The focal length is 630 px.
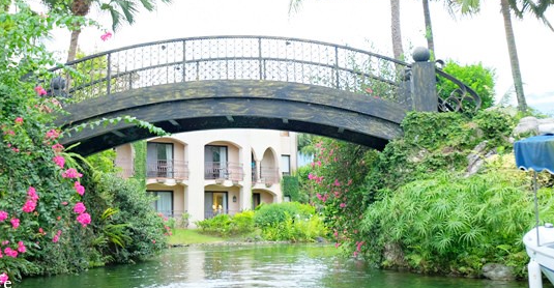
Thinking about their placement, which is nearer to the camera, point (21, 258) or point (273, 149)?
point (21, 258)

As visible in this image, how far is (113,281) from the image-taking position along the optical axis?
12049 millimetres

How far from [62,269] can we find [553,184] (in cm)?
978

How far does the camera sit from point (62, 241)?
13.0 metres

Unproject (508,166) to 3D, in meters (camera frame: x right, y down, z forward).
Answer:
(4.20, 0.40, 11.48)

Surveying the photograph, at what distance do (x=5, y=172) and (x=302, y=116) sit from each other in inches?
255

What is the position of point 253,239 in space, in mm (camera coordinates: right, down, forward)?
(-1180, 4733, 30993)

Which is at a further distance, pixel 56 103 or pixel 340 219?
pixel 340 219

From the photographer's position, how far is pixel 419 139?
43.4ft

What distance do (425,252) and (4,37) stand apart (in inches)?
310

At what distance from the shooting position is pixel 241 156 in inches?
1537

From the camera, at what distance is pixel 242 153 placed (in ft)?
128

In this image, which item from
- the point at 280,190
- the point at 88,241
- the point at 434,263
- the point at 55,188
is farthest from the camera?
the point at 280,190

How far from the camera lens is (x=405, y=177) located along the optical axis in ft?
41.9

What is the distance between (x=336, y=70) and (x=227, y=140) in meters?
24.8

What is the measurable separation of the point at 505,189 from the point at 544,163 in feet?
12.5

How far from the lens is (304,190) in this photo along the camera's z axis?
4277cm

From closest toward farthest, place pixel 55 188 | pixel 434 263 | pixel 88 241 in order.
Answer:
1. pixel 55 188
2. pixel 434 263
3. pixel 88 241

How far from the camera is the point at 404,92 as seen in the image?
14.0 metres

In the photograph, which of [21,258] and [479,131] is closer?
[21,258]

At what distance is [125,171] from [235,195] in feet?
29.1

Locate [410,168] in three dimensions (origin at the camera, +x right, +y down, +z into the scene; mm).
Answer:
(2717, 495, 12841)

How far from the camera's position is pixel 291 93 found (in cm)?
1356
